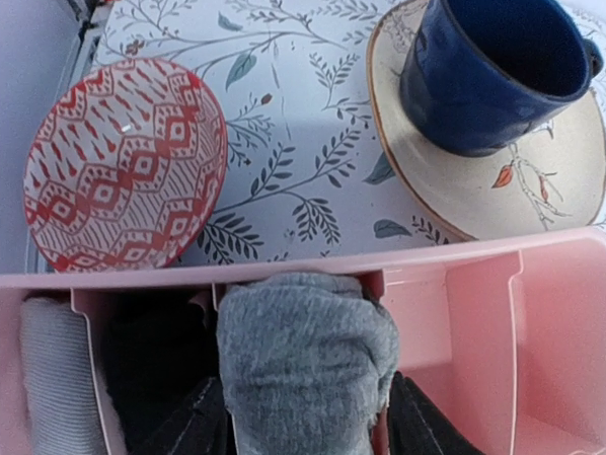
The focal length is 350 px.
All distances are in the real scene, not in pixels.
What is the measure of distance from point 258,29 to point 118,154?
0.13m

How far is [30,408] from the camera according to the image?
10.6cm

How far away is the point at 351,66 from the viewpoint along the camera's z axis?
217mm

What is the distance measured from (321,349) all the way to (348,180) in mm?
125

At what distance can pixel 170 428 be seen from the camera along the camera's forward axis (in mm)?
65

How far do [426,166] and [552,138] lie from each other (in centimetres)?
11.7

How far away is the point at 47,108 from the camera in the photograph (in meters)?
0.24

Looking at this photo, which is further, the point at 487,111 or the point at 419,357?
the point at 419,357

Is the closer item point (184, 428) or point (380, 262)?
point (184, 428)

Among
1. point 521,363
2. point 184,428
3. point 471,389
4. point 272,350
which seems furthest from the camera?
point 521,363

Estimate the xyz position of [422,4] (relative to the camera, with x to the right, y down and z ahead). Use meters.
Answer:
(0.085, -0.159, 0.202)

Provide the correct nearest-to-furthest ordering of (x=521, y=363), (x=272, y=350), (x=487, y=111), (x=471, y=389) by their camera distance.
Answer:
(x=272, y=350), (x=487, y=111), (x=471, y=389), (x=521, y=363)

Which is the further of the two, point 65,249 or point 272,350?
point 65,249

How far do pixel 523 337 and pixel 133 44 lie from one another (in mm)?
347

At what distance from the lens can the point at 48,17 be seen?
0.22 meters

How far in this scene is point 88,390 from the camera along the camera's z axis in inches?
4.39

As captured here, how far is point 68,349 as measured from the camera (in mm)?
113

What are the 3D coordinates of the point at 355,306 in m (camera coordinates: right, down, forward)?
(0.016, 0.024, 0.102)

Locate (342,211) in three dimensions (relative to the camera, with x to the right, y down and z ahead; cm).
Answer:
(2.3, -0.9, 20.0)

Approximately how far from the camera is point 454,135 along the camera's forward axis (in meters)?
0.17

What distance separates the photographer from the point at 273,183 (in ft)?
0.66

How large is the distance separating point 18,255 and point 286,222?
0.23 metres

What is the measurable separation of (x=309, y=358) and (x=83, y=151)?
0.578 feet
